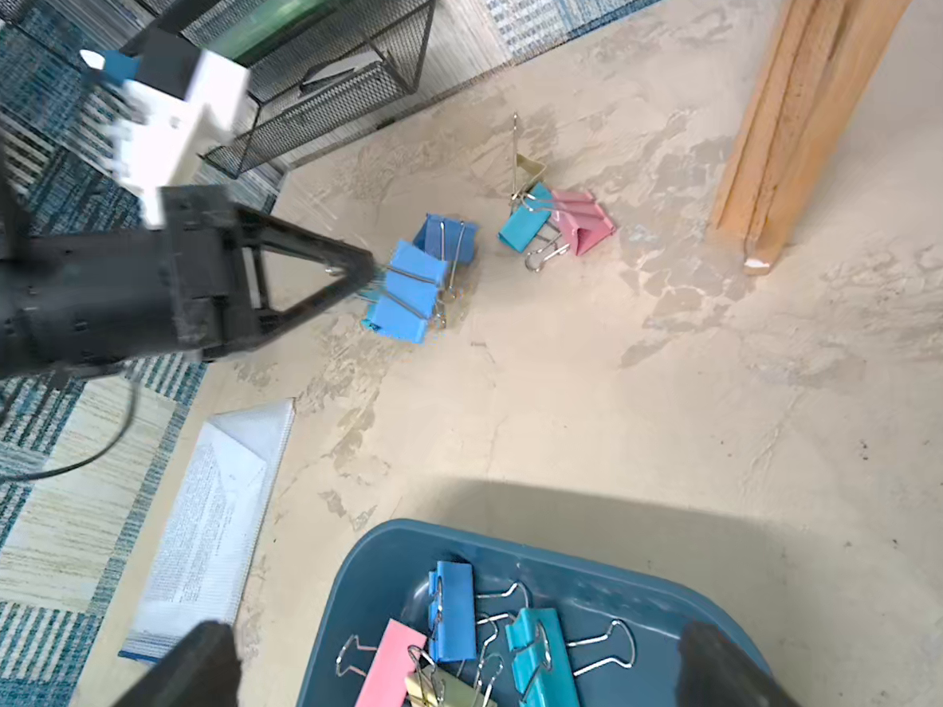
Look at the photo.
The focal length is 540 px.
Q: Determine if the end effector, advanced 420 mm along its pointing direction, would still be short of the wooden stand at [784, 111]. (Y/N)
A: N
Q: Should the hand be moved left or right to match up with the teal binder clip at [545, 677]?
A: Right
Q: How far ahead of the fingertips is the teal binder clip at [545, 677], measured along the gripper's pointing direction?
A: 12.0 cm
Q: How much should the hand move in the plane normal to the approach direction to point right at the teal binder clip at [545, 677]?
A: 4.7 cm right, 18.2 cm down
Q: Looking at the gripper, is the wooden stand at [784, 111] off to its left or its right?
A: Right
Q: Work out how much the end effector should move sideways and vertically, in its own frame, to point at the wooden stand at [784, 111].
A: 18.6 cm right, 6.5 cm up
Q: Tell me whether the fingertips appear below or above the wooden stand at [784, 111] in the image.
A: Below
